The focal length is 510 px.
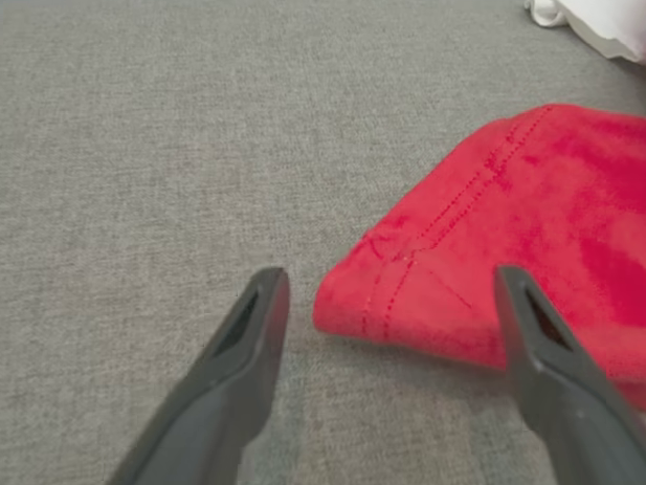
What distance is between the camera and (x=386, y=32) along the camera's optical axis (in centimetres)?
23.2

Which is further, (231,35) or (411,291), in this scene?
(231,35)

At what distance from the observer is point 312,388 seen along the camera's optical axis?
129 millimetres

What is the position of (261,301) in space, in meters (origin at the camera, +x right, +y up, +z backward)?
(-0.011, -0.011, -0.095)

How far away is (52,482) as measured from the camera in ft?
0.391

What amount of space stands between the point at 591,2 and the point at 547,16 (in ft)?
0.070

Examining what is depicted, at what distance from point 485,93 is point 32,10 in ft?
0.643

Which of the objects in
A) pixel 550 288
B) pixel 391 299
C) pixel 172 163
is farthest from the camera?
pixel 172 163

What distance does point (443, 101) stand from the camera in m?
0.197

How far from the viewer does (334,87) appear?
0.203m

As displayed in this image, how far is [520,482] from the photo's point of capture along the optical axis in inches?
4.50

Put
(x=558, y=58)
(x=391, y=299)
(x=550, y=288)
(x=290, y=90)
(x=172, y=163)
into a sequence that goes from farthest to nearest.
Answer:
1. (x=558, y=58)
2. (x=290, y=90)
3. (x=172, y=163)
4. (x=550, y=288)
5. (x=391, y=299)

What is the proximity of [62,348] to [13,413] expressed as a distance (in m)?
0.017

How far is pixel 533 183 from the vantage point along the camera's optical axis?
158 mm

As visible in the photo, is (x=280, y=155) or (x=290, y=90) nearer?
(x=280, y=155)

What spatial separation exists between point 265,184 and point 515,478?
11.1 centimetres

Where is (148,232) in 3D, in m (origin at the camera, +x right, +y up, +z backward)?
(-0.049, 0.003, -0.158)

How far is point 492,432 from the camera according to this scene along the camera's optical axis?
4.76 inches

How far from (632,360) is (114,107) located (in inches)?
7.19

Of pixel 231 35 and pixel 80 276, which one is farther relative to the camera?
pixel 231 35

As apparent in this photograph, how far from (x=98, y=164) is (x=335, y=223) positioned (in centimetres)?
7.8

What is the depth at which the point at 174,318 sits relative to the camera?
0.464 feet

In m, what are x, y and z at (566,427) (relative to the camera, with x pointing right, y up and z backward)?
(0.034, -0.026, -0.068)
